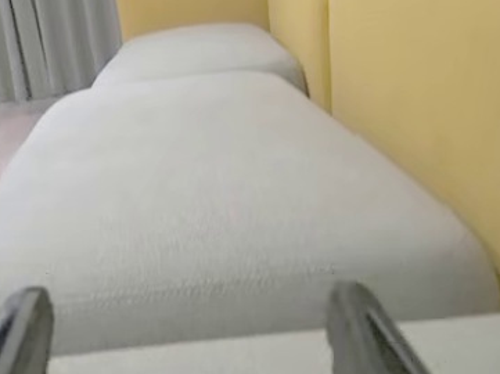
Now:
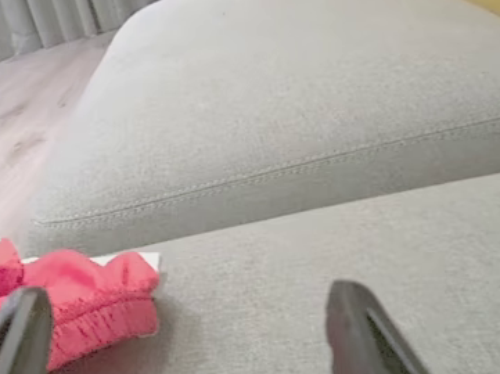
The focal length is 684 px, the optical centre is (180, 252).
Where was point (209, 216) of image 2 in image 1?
[103, 327]
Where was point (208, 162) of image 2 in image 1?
[108, 274]
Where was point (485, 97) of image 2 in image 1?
[365, 243]
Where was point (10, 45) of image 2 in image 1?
out of view
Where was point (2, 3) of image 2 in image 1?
out of view
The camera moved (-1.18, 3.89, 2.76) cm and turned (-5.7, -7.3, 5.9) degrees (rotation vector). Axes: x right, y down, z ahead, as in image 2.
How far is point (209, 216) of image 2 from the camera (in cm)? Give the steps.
Same point in image 1: (103, 327)
Lens distortion: small
Without the rotation = (103, 327) rotated by (5.7, 7.3, -5.9) degrees = (195, 261)
Parallax in y = 261 - 216 = 45 px
Pixels from centre = 261 - 252 = 9 px
Depth = (focal length · move down - pixels from centre · move ahead) / parallax = (684 · 3.89 - 9 · 2.76) / 45 = (2660.76 - 24.84) / 45 = 2635.92 / 45 = 58.6 cm
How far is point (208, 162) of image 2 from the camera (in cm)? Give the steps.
Same point in image 1: (108, 274)
Lens distortion: small
Without the rotation = (108, 274) rotated by (5.7, 7.3, -5.9) degrees = (194, 209)
Parallax in y = 209 - 162 = 47 px
Pixels from centre = 209 - 252 = -43 px
Depth = (focal length · move down - pixels from centre · move ahead) / parallax = (684 · 3.89 - (-43) · 2.76) / 47 = (2660.76 - (-118.68)) / 47 = 2779.44 / 47 = 59.1 cm
